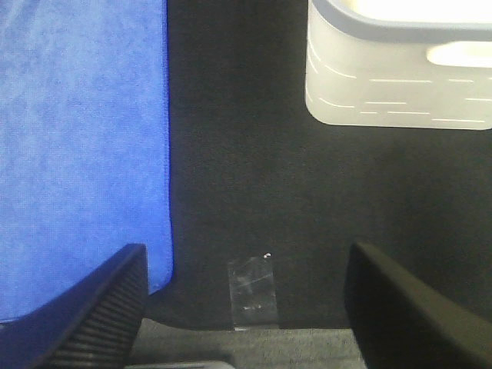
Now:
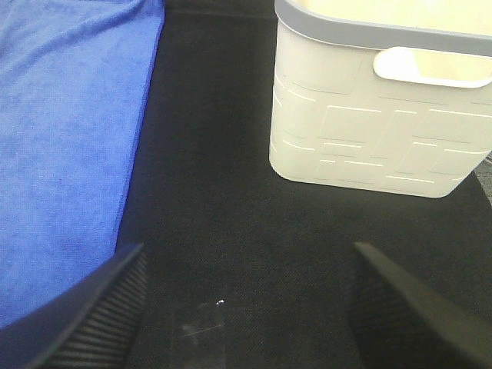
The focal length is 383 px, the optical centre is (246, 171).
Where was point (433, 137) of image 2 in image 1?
[488, 96]
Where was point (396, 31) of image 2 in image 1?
[455, 28]
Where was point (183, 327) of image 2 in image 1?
[238, 278]
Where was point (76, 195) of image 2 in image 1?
[122, 161]
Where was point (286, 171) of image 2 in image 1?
[324, 118]
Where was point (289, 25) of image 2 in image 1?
[325, 19]
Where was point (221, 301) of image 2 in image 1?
[268, 254]
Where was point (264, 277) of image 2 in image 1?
[305, 230]
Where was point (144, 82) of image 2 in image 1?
[161, 11]
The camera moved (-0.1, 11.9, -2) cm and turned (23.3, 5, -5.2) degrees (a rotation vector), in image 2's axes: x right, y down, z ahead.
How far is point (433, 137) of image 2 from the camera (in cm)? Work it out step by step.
In image 1: (488, 96)
Lens distortion: small
Corrected for the turn = (488, 96) rotated by (-23.3, -5, 5.2) degrees = (445, 274)
Disparity in y = 274 - 137 = 137 px
Pixels from centre = 274 - 171 = 103 px
Depth = (focal length · move down - pixels from centre · move ahead) / disparity = (383 · 11.9 - 103 · (-2)) / 137 = (4557.7 - (-206)) / 137 = 4763.7 / 137 = 34.8 cm
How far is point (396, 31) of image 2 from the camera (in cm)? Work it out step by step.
In image 1: (455, 28)
Lens distortion: small
Corrected for the turn = (455, 28) rotated by (-23.3, -5, 5.2) degrees = (408, 208)
Disparity in y = 208 - 31 = 177 px
Pixels from centre = 208 - 171 = 37 px
Depth = (focal length · move down - pixels from centre · move ahead) / disparity = (383 · 11.9 - 37 · (-2)) / 177 = (4557.7 - (-74)) / 177 = 4631.7 / 177 = 26.2 cm
